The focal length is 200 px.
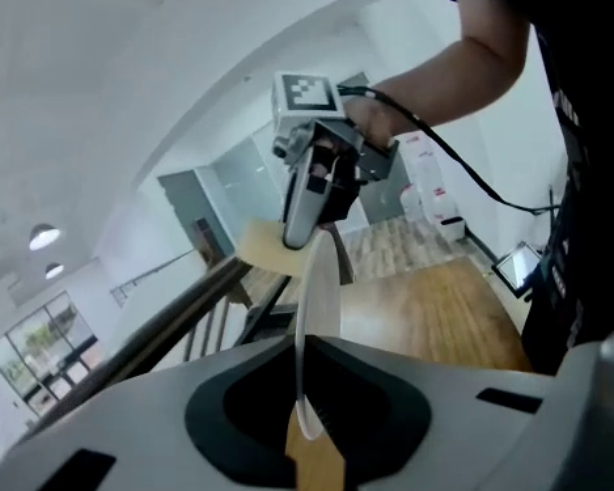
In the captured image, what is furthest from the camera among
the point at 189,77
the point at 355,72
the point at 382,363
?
the point at 355,72

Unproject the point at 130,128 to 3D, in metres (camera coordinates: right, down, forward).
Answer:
(-2.021, -1.326, 1.584)

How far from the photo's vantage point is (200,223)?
84.84 inches

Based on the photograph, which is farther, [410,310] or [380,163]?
[410,310]

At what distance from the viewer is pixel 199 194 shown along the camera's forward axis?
355.4 centimetres

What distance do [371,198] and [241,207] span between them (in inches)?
104.73

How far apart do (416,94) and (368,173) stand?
0.368ft

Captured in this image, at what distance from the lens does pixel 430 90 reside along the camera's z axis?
0.17m

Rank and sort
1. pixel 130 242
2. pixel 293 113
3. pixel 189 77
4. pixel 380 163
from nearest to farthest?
pixel 293 113
pixel 380 163
pixel 189 77
pixel 130 242

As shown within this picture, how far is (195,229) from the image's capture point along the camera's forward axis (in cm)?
215.4

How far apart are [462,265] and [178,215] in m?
3.76

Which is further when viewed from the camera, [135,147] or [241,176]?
[241,176]

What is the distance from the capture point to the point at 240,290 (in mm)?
2462

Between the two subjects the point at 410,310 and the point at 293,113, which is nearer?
the point at 293,113

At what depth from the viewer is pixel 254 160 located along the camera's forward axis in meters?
3.60

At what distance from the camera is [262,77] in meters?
2.72

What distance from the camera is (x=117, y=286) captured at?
13.149ft

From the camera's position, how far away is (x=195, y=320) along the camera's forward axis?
16.83 inches

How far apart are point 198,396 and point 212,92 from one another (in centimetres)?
206.2

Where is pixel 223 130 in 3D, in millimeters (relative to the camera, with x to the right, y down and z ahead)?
(-1616, -2234, 3316)

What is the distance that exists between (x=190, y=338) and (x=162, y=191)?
8.344ft

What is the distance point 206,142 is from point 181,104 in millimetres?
2428

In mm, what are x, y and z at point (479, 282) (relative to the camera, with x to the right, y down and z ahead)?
(456, 100, 430)
